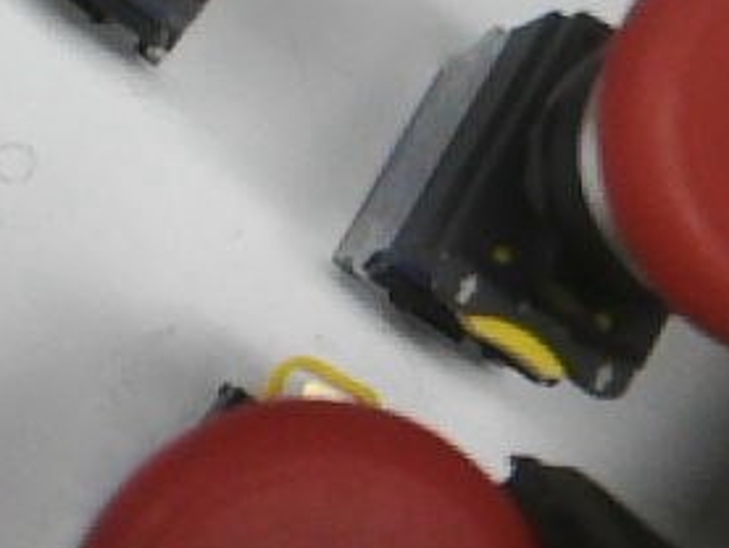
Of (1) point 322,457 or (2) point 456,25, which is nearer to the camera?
(1) point 322,457

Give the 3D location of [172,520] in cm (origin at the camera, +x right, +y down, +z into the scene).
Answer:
(-1.4, 1.7, 9.1)

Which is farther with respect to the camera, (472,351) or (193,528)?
(472,351)

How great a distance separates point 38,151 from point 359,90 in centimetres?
4.5

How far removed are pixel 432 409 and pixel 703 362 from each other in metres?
0.042

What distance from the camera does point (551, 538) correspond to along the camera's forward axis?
0.109 m

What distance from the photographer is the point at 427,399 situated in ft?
0.590

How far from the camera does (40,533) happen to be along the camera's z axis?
0.162m

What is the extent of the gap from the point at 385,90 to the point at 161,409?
5.4 centimetres

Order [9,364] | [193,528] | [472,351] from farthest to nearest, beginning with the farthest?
[472,351] > [9,364] > [193,528]

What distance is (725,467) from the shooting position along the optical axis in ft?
0.632

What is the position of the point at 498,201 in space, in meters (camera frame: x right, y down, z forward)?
(0.015, -0.008, 0.143)

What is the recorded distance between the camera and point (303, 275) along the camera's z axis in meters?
0.175

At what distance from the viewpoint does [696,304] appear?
0.110 m

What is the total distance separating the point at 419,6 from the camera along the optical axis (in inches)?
7.21

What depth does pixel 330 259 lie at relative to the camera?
17.7cm

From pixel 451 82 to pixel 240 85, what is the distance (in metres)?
0.028

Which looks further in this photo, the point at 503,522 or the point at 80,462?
the point at 80,462

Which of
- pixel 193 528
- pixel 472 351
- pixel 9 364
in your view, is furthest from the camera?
pixel 472 351

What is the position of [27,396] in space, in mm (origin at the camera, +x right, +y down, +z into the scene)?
(-43, 16, 162)

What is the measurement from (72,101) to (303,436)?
0.086 meters

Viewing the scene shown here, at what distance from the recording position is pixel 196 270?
17.1cm
